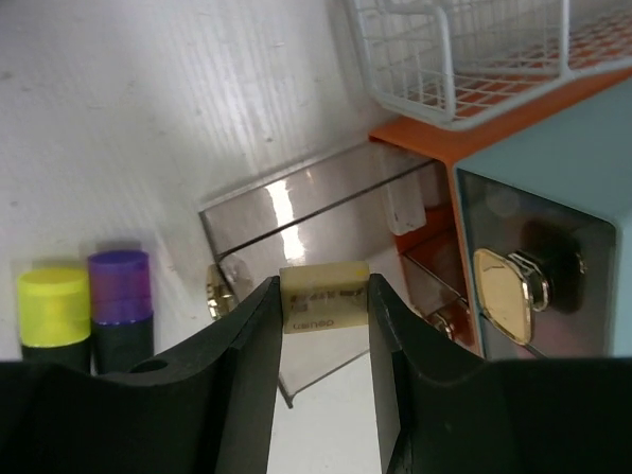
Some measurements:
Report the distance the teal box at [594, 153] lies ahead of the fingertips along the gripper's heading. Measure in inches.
Approximately 1.2 in.
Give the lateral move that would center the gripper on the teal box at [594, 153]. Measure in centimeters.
Looks like 9.2 cm right.
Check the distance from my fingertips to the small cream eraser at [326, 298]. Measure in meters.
0.011 m, roughly.
